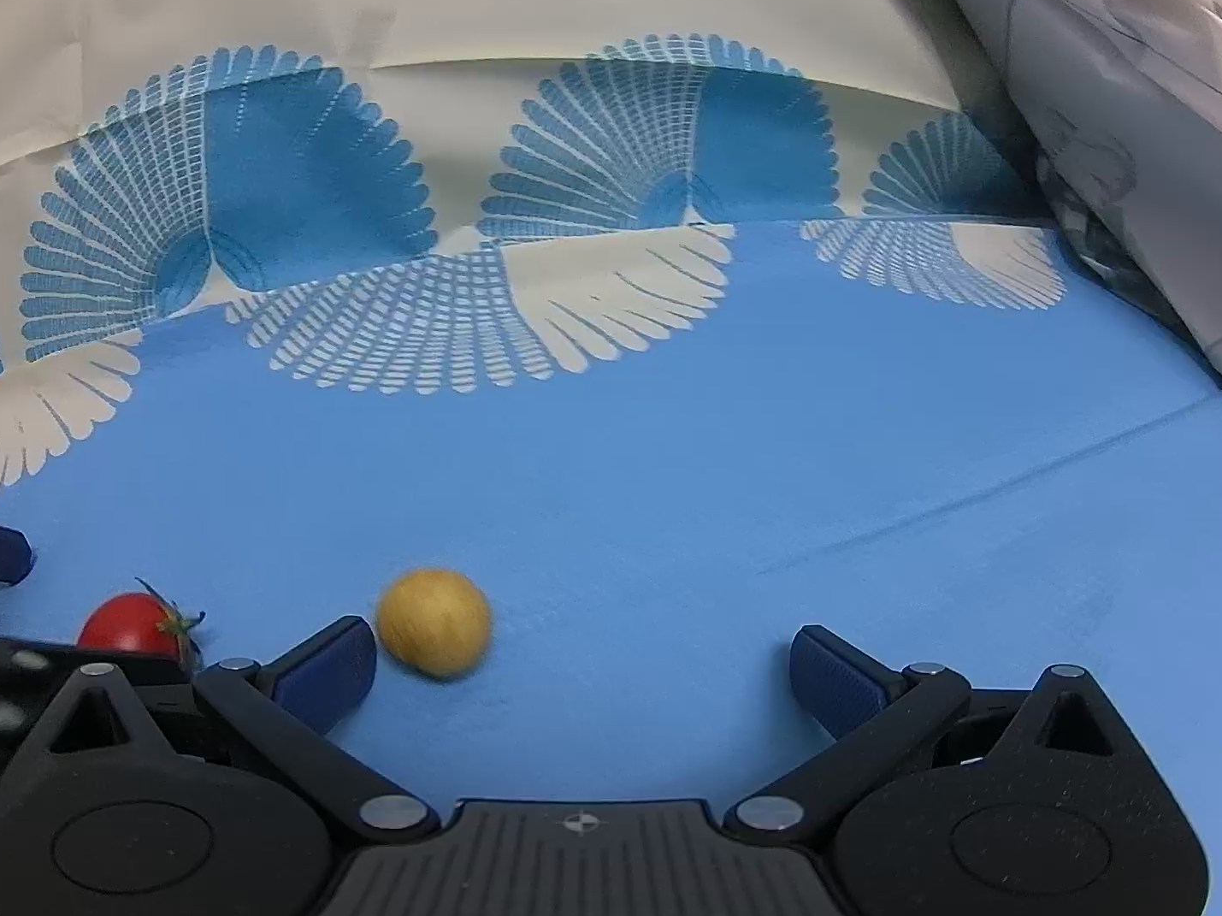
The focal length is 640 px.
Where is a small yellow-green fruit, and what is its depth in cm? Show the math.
Pixel: (430, 617)
Edges: (383, 593), (487, 645)
Size in the image = sqrt((487 - 383)^2 + (645 - 593)^2) = 116 px
Physical size: about 2.7 cm
Distance from the camera = focal length * physical size / size in the image = 640 * 2.7 / 116 = 14.9 cm
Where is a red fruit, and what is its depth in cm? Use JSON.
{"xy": [131, 621], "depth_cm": 12.1}
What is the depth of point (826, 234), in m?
0.36
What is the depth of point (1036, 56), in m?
0.32
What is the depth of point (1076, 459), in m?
0.20
